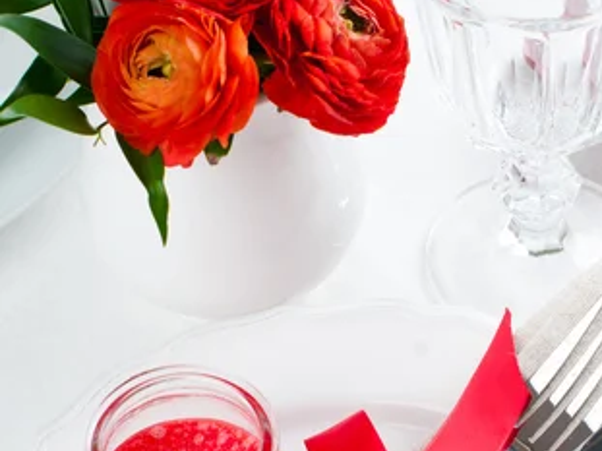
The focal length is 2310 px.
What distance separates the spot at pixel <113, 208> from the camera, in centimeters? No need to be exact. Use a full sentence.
Relative to the camera, the spot at pixel <113, 208> sits at a depth of 68cm.

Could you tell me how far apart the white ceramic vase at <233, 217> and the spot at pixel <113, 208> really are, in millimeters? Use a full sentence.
The estimated distance from the spot at pixel <113, 208> to the white ceramic vase at <233, 217> is 38mm.

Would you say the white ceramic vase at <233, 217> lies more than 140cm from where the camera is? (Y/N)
N

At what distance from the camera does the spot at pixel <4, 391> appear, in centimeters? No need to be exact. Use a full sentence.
Along the camera's viewing axis, the spot at pixel <4, 391> is 71cm out.

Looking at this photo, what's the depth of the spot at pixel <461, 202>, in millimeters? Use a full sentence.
The estimated depth of the spot at pixel <461, 202> from the camera is 762mm.

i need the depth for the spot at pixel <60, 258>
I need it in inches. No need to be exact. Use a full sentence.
Along the camera's viewing axis, the spot at pixel <60, 258> is 29in out.

